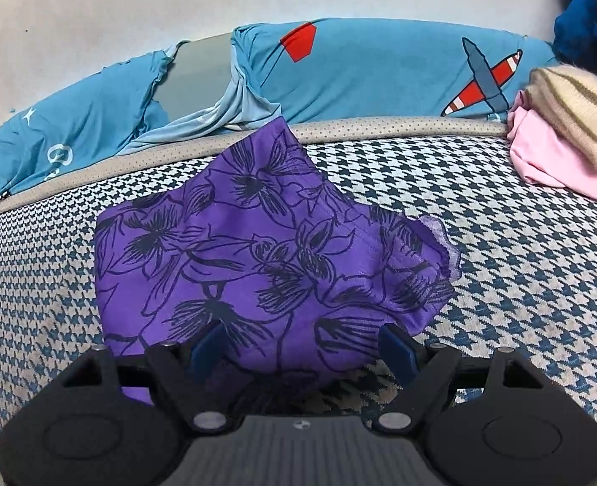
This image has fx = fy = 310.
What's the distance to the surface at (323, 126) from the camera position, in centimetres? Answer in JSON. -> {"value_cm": 42.3}
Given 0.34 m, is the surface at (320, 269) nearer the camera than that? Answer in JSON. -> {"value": true}
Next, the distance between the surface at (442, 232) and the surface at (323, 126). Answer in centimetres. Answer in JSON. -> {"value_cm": 25.0}
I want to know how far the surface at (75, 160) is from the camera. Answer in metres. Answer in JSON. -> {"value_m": 0.466}
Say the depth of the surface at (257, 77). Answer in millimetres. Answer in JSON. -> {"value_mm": 411}
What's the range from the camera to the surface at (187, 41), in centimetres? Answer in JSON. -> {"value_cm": 41.9}
